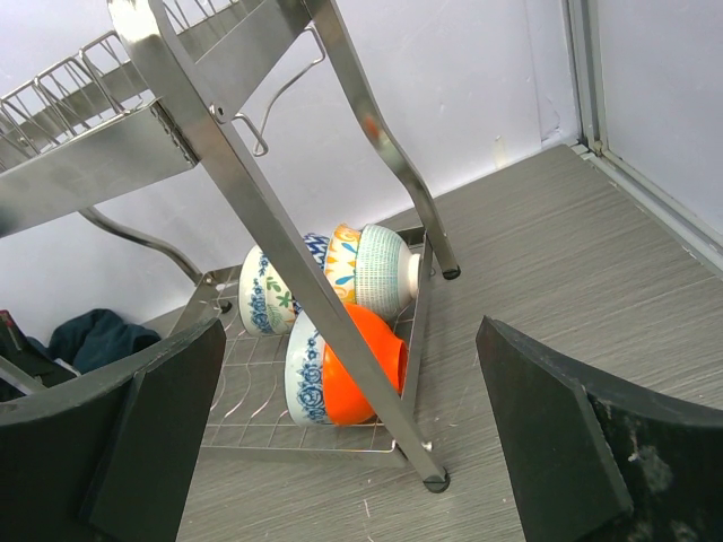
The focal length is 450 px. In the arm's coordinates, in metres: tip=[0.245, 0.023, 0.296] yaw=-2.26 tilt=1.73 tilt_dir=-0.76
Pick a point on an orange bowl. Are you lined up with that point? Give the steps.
Orange bowl: pixel (347, 405)
Where the gripper would land if it went straight down: below the picture
Error right in the picture ≈ -0.093 m
Error up in the picture ≈ 0.110 m
Picture right, in the arm's axes = (cos(yaw), sin(yaw)) = (cos(-2.26), sin(-2.26)) = (-0.636, -0.772)
Picture up, in the arm's axes = (-sin(yaw), cos(yaw)) = (0.772, -0.636)
Move = error right * picture right + error up * picture up = -0.093 * (-0.636, -0.772) + 0.110 * (0.772, -0.636) = (0.144, 0.002) m
Target = tip + move = (0.245, 0.023) + (0.144, 0.002) = (0.389, 0.025) m
Distance to move = sqrt(0.144^2 + 0.002^2) = 0.144 m
Lined up (within 0.02 m)? 0.144 >= 0.02, so no
